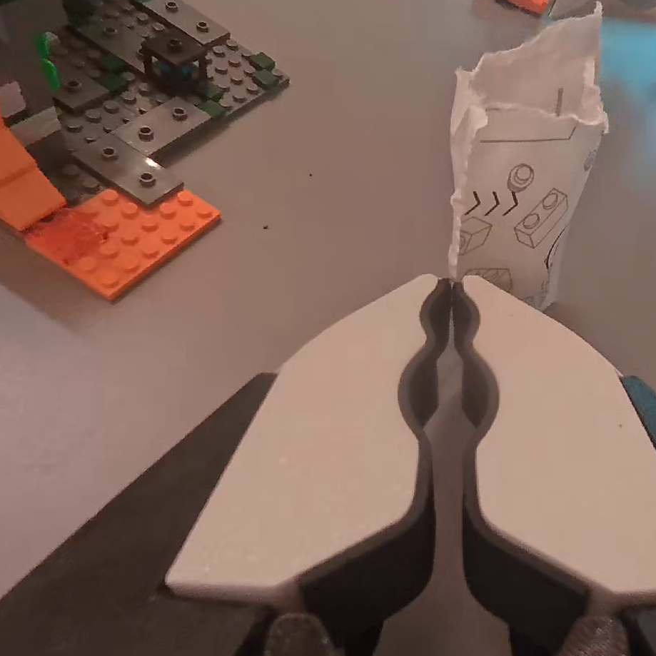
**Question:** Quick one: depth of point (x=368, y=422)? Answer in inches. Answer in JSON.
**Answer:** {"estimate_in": 3.4}

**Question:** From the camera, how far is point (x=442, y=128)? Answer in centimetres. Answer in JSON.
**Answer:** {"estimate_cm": 26.7}

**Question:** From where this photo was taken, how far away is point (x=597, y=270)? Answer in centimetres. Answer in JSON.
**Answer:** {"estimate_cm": 23.2}

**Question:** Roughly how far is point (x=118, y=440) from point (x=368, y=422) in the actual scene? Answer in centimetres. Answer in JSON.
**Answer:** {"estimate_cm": 10.8}

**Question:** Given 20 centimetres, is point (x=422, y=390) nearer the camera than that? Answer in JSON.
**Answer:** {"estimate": true}

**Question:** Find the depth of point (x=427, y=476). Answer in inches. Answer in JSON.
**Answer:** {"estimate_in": 3.0}

